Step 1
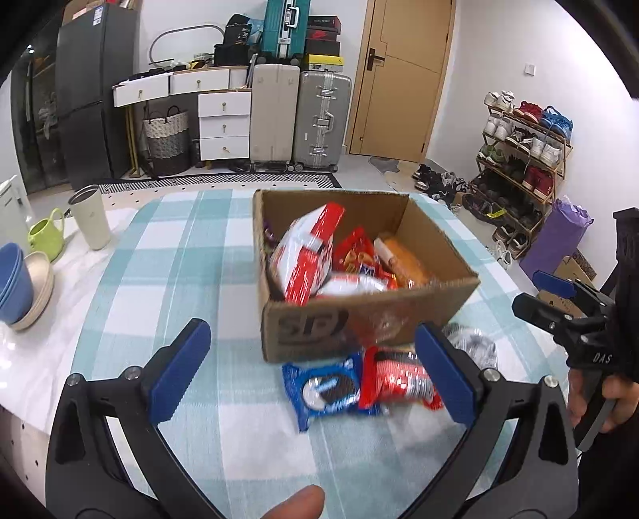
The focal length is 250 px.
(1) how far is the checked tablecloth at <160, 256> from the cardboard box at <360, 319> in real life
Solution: about 301 mm
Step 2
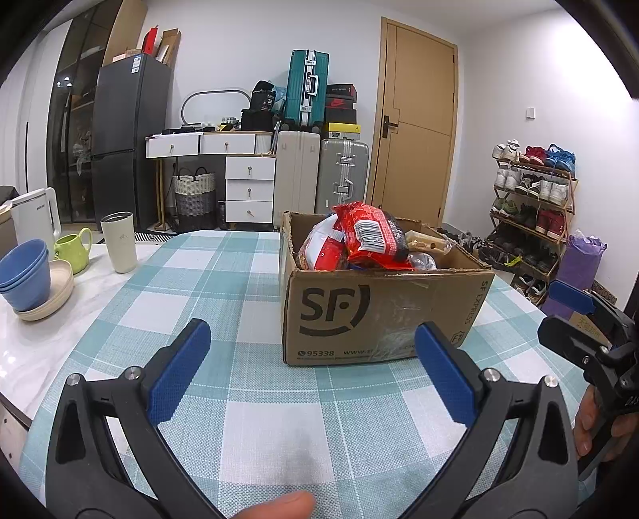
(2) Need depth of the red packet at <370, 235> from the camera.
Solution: about 188 mm
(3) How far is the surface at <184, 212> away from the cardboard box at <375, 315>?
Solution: about 1841 mm
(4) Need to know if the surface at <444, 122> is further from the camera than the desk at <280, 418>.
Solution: yep
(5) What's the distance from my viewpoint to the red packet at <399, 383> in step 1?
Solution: about 176 mm
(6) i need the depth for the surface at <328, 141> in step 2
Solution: about 1611 mm
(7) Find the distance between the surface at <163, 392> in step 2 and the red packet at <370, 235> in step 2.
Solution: about 169 mm
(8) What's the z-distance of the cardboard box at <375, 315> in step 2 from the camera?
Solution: about 195 mm
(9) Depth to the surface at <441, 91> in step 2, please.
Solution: about 2004 mm
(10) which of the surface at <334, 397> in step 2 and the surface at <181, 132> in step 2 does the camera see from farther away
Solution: the surface at <181, 132> in step 2
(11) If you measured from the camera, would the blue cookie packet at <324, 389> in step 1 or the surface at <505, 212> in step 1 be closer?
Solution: the blue cookie packet at <324, 389> in step 1
